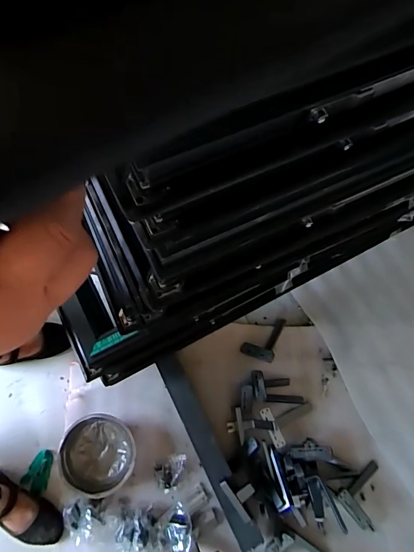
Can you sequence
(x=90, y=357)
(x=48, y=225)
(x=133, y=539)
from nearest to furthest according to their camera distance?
(x=48, y=225) → (x=90, y=357) → (x=133, y=539)

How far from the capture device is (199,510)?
89.8 centimetres

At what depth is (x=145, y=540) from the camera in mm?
859

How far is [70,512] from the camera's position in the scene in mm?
876

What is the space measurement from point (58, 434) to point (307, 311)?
2.464ft

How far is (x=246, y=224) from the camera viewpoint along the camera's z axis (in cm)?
33.6

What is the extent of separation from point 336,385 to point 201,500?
467 millimetres

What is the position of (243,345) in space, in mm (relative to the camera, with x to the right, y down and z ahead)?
(105, 197, 1040)

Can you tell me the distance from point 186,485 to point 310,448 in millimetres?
326

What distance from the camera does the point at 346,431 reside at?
98.8 cm

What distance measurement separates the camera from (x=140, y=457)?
93.4 centimetres

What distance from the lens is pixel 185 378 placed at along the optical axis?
3.173ft

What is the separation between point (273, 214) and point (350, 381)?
83.1cm

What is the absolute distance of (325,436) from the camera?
972 millimetres

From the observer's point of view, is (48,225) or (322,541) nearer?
(48,225)

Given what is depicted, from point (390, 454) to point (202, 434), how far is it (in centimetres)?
50.3

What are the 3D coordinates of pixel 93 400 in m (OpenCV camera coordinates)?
(-0.301, 0.330, 0.967)

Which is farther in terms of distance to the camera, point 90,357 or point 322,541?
point 322,541

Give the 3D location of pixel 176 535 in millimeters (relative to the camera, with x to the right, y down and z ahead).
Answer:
(-72, 621, 872)

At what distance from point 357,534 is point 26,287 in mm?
1112

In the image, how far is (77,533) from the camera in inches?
33.34

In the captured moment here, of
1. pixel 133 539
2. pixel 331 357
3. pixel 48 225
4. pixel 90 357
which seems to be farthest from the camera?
pixel 331 357

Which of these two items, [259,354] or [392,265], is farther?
[392,265]
